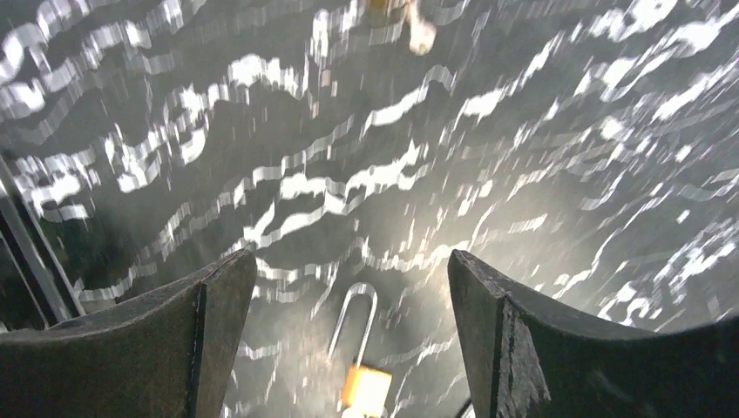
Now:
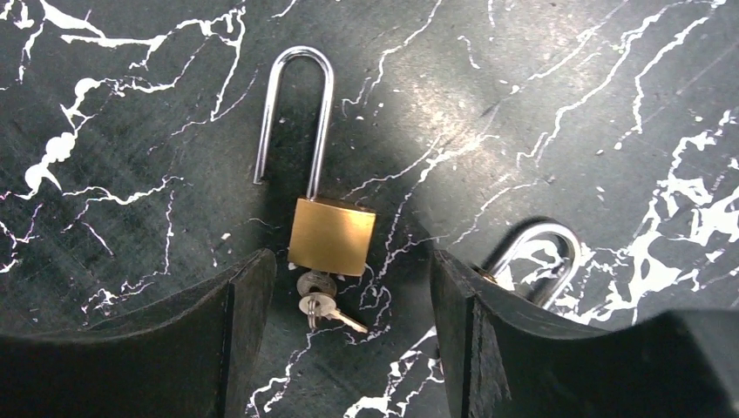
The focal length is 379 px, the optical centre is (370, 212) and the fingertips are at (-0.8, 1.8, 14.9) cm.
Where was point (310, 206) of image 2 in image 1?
[356, 369]
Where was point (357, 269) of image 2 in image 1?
[378, 411]
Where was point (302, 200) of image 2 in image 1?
[352, 368]
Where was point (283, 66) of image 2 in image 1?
[351, 298]
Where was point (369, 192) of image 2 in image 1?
[390, 362]
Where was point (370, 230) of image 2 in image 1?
[388, 386]
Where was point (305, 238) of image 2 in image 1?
[351, 388]
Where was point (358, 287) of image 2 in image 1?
out of view
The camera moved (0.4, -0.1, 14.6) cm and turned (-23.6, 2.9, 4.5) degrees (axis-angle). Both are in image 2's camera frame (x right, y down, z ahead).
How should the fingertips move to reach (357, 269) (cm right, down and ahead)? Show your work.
Same point in image 1: (378, 411)
Lens distortion: small
Without the rotation = (378, 411) rotated by (23.6, -2.9, -4.5) degrees = (367, 239)
Parallax in y = 239 - 269 = -30 px
Pixels from centre = 239 - 212 = 27 px
Depth = (focal length · move down - pixels from centre · move ahead) / parallax = (379 · (-0.1) - 27 · 14.6) / (-30) = (-37.9 - 394.2) / (-30) = -432.1 / (-30) = 14.4 cm
Right of the camera = (x - centre x) · depth / focal length = (357 - 370) · 14.4 / 379 = -0.5 cm
Down from the camera = (y - centre y) · depth / focal length = (269 - 212) · 14.4 / 379 = 2.2 cm
From the fingertips = (right, down, depth) - fingertips = (-0.5, 2.2, 14.4) - (-0.8, 1.8, 14.9) = (0.3, 0.4, -0.5) cm
Between the fingers? yes
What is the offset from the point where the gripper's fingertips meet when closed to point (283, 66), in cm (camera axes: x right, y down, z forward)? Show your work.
Same point in image 1: (351, 298)
Lens distortion: small
Without the rotation = (351, 298) rotated by (23.6, -2.9, -4.5) degrees = (332, 142)
Parallax in y = 142 - 66 = 76 px
Pixels from centre = 142 - 212 = -70 px
Depth = (focal length · move down - pixels from centre · move ahead) / parallax = (379 · (-0.1) - (-70) · 14.6) / 76 = (-37.9 - (-1022)) / 76 = 984.1 / 76 = 12.9 cm
Right of the camera = (x - centre x) · depth / focal length = (283 - 370) · 12.9 / 379 = -3.0 cm
Down from the camera = (y - centre y) · depth / focal length = (66 - 212) · 12.9 / 379 = -5.0 cm
From the fingertips = (right, down, depth) - fingertips = (-3.0, -5.0, 12.9) - (-0.8, 1.8, 14.9) = (-2.2, -6.8, -2.0) cm
Between the fingers? no
